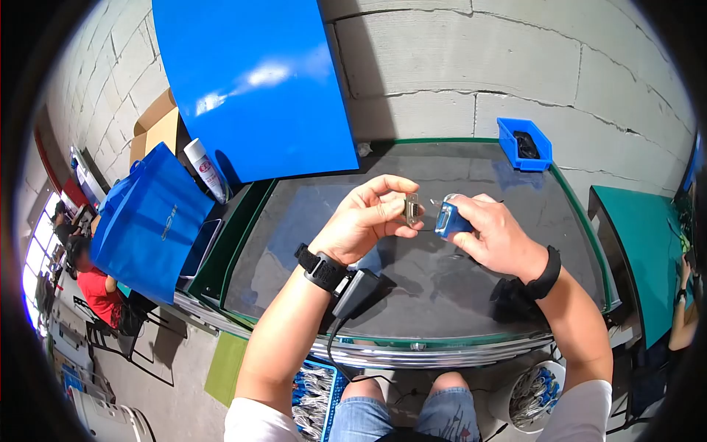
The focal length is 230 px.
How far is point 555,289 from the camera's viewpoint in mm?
179

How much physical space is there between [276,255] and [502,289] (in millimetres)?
365

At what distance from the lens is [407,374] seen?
34.93 inches

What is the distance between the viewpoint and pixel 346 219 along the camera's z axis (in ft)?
0.793

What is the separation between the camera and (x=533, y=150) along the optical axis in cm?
41.0

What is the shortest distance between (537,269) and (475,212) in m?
0.098

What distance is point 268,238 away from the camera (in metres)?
0.418

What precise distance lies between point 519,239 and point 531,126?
1.380 feet

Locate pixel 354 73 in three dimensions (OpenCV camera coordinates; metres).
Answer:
(-0.026, -0.345, 0.441)

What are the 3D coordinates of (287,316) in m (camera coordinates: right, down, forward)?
(-0.090, 0.107, 0.234)

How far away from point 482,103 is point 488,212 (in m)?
0.391

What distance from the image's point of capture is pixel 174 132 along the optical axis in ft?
1.456

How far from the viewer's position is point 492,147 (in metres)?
0.493

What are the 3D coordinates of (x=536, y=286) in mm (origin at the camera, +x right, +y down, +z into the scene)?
(189, 70, 191)

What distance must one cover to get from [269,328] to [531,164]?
56.2 centimetres

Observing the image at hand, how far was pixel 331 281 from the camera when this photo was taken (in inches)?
10.07

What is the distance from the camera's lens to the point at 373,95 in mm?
477

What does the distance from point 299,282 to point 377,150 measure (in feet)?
1.323
